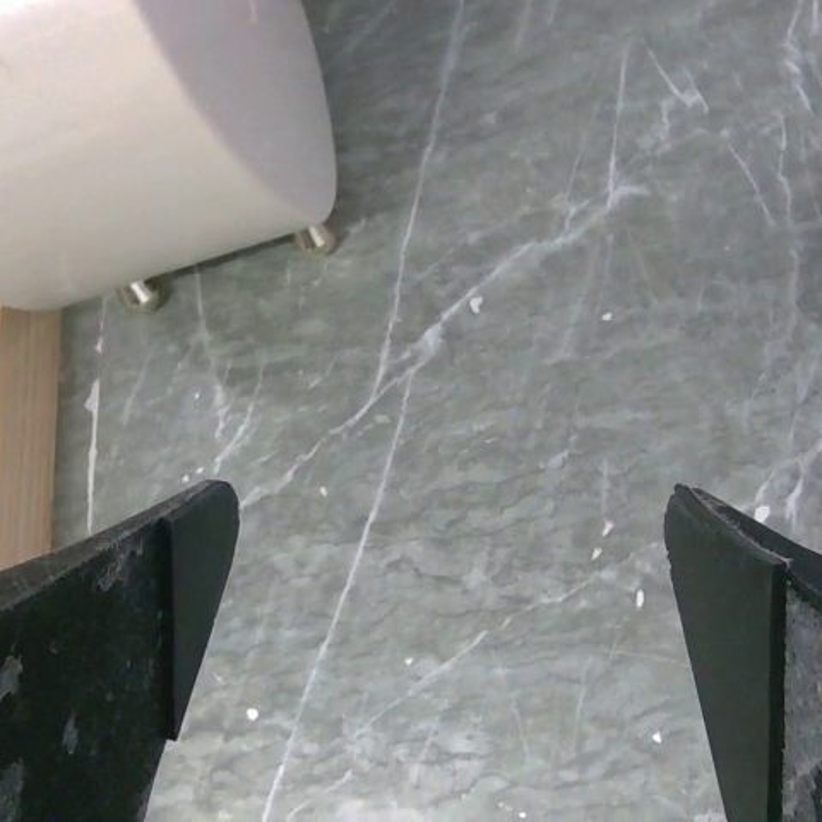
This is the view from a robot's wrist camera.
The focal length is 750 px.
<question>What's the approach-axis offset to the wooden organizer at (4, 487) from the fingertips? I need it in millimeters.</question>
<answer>165</answer>
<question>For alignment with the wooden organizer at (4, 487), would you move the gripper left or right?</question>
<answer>left</answer>
